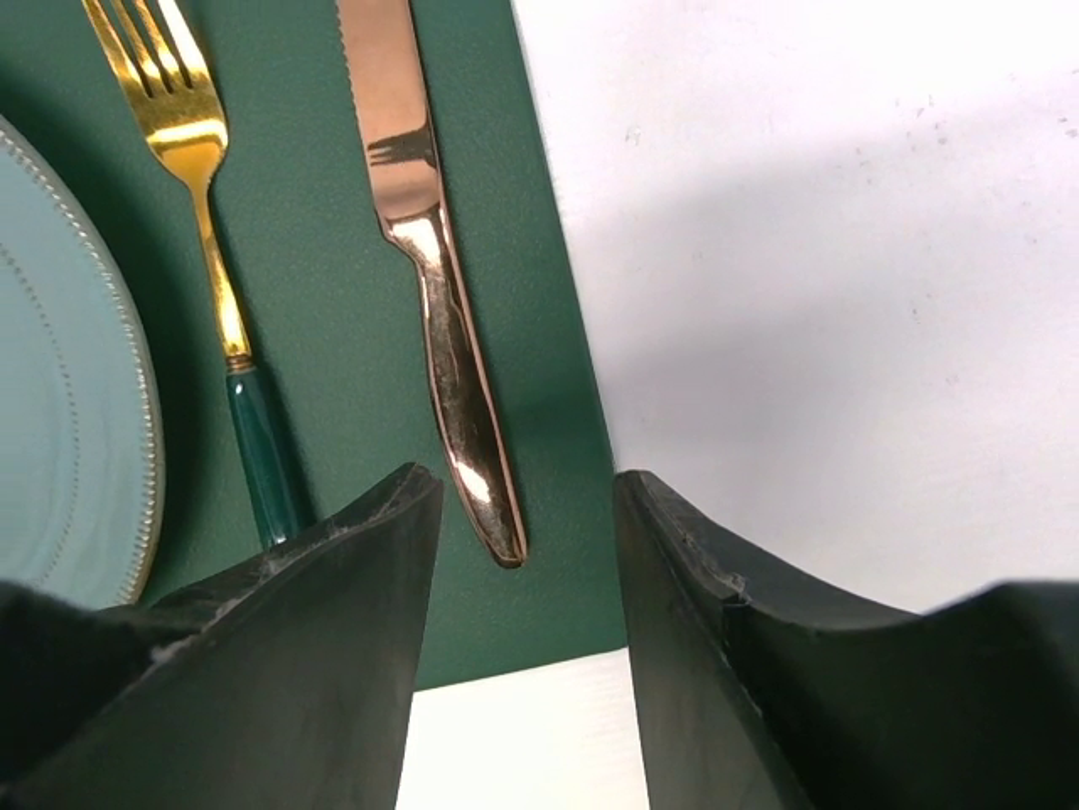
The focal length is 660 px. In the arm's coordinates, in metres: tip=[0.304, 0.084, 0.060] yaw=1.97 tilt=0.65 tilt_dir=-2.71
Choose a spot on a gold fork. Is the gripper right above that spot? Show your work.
Gold fork: at (166, 83)
Going straight down, the gripper lands at: (531, 428)
Gap right in the image ≈ -0.097 m
Gap up in the image ≈ 0.095 m
Image right, in the arm's axes = (cos(yaw), sin(yaw)) = (cos(1.97), sin(1.97)) = (-0.389, 0.921)
Image up, in the arm's axes = (-sin(yaw), cos(yaw)) = (-0.921, -0.389)
Move = gap right × image right + gap up × image up = -0.097 × (-0.389, 0.921) + 0.095 × (-0.921, -0.389) = (-0.050, -0.126) m
New position = tip + move = (0.304, 0.084) + (-0.050, -0.126) = (0.254, -0.042) m
Length of the move = √((-0.050)² + (-0.126)²) = 0.136 m
Lined up (within 0.02 m)? 0.136 ≥ 0.02, so no
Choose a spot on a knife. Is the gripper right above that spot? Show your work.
Knife: at (376, 26)
Going straight down, the gripper lands at: (531, 428)
Gap right in the image ≈ -0.041 m
Gap up in the image ≈ 0.108 m
Image right, in the arm's axes = (cos(yaw), sin(yaw)) = (cos(1.97), sin(1.97)) = (-0.389, 0.921)
Image up, in the arm's axes = (-sin(yaw), cos(yaw)) = (-0.921, -0.389)
Move = gap right × image right + gap up × image up = -0.041 × (-0.389, 0.921) + 0.108 × (-0.921, -0.389) = (-0.084, -0.080) m
New position = tip + move = (0.304, 0.084) + (-0.084, -0.080) = (0.220, 0.004) m
Length of the move = √((-0.084)² + (-0.080)²) = 0.116 m
Lined up (within 0.02 m)? 0.116 ≥ 0.02, so no
